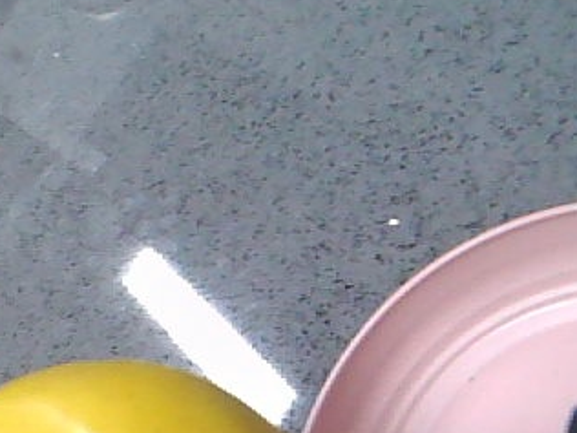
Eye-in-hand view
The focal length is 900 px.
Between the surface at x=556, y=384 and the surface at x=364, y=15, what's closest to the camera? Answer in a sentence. It looks like the surface at x=556, y=384 is nearer.
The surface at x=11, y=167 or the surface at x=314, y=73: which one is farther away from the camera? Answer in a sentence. The surface at x=11, y=167 sits farther back.
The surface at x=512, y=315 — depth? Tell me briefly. About 12.0 in from the camera.
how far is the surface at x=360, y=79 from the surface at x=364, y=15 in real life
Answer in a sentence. The distance is about 1.6 in.
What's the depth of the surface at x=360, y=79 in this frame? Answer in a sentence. The surface at x=360, y=79 sits about 16.8 in away.
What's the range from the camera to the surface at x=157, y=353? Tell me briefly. Close to 16.4 in.
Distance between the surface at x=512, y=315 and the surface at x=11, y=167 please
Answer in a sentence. My estimate is 15.4 in.
